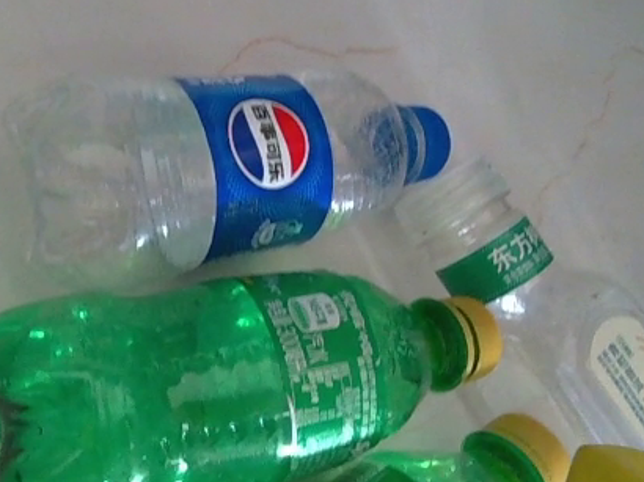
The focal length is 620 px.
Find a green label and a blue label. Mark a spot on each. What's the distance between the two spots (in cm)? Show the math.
Green label: pixel (517, 255), depth ≈ 21.6 cm
Blue label: pixel (263, 121), depth ≈ 17.6 cm
Offset in the image plane ≈ 9.8 cm
Depth offset = 21.6 - 17.6 = 4.0 cm
Distance = √(offset in the image plane² + depth offset²) = √(9.8² + 4.0²) = 10.6 cm
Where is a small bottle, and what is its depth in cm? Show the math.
Position in the image: (577, 330)
Edges: (464, 397), (627, 292)
Apparent span = √((627 - 464)² + (397 - 292)²) = 194 px
Real span ≈ 7.0 cm
Depth = focal length · real span / apparent span = 620 · 7.0 / 194 = 22.4 cm
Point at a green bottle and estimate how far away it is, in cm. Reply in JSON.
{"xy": [231, 385], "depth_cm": 15.0}
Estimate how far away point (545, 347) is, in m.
0.207
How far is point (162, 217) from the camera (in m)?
0.159
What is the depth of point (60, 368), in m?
0.141
